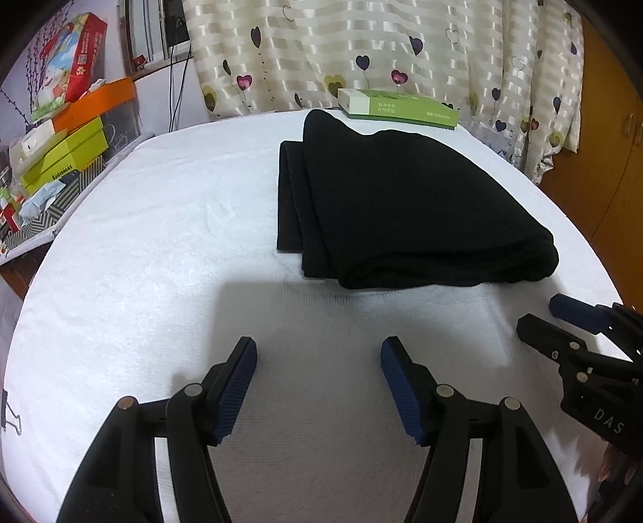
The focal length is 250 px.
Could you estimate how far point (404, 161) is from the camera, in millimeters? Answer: 193 mm from the camera.
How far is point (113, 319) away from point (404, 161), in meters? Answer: Looks like 0.271 m.
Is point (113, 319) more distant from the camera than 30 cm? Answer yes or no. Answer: No.
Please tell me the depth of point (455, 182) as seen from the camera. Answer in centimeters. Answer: Around 17.1 cm.
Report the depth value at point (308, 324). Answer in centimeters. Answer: About 13.5 cm from the camera.
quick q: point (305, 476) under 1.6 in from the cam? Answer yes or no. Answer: No.
